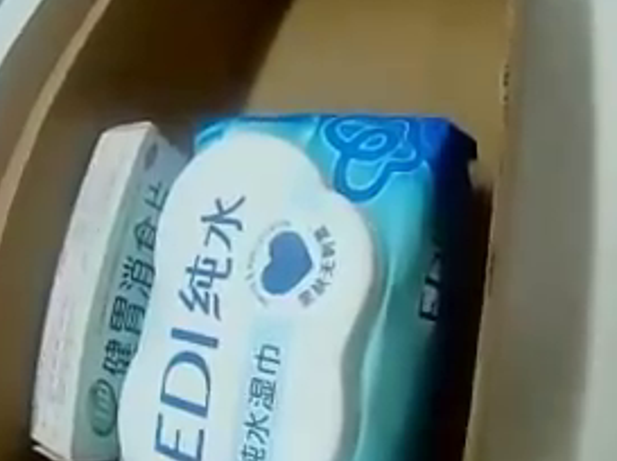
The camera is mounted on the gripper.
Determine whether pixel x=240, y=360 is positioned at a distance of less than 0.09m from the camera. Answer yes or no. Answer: No
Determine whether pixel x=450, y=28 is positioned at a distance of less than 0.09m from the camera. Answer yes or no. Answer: No
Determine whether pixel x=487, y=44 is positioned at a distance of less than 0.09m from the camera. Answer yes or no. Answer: No
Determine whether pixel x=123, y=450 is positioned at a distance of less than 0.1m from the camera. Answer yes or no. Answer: No
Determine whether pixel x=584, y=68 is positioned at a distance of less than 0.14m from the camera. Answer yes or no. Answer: No
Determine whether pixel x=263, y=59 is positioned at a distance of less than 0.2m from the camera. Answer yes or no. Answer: No
